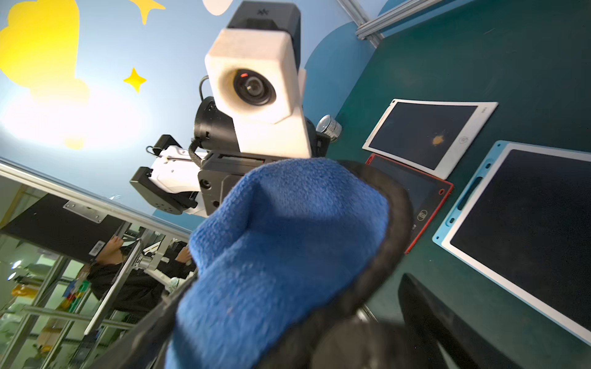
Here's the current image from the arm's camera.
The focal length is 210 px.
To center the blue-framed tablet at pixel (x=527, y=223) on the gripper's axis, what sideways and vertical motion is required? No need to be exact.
Right by 30 cm, then down by 9 cm
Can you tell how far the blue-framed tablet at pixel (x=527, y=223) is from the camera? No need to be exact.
About 27 cm
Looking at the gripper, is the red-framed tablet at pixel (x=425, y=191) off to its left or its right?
Right
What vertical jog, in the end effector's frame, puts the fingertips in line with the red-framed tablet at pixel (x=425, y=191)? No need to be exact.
Down by 12 cm
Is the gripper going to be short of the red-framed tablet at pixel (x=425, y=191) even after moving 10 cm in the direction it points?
Yes
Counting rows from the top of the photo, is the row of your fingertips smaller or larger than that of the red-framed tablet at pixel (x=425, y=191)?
Larger
